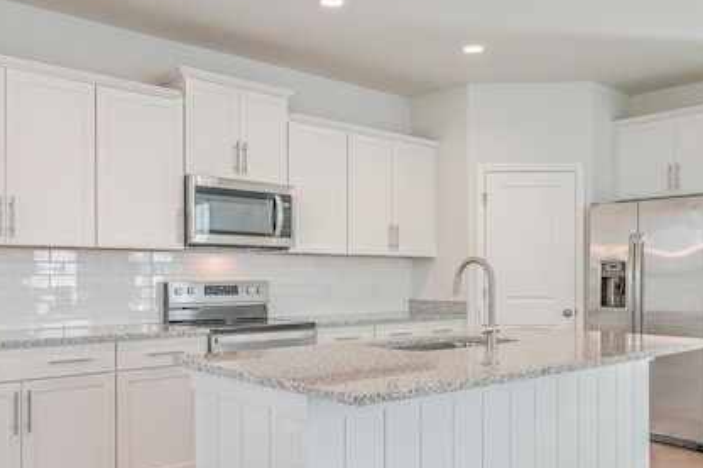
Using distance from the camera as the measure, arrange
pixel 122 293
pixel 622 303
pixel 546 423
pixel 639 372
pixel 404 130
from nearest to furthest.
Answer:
pixel 546 423
pixel 639 372
pixel 122 293
pixel 622 303
pixel 404 130

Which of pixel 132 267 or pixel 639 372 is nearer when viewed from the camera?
pixel 639 372

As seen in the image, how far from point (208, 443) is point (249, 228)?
206cm

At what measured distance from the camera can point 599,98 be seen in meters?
5.38

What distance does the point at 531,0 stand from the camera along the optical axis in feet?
12.5

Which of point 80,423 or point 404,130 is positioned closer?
point 80,423

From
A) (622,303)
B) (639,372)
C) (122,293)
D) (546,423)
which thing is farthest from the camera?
(622,303)

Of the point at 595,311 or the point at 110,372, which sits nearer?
the point at 110,372

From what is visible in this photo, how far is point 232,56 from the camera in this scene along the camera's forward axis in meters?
4.76

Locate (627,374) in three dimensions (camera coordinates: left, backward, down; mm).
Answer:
(-1270, -3157, 645)

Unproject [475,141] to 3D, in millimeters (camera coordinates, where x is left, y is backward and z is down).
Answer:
(-954, -5401, -708)

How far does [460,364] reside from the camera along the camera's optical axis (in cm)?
226

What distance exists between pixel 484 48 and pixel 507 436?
283 cm

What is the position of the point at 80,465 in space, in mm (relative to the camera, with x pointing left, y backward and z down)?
(1317, -3333, 1125)

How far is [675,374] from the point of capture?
15.3 ft

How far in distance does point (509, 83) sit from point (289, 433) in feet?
13.3

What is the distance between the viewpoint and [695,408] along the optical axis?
14.9ft

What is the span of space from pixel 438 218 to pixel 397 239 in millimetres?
464

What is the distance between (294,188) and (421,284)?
1585mm

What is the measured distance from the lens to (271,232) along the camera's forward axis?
4398 mm

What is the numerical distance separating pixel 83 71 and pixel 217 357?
7.05ft

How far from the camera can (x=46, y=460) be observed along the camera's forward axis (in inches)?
127

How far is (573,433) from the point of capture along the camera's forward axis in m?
2.85
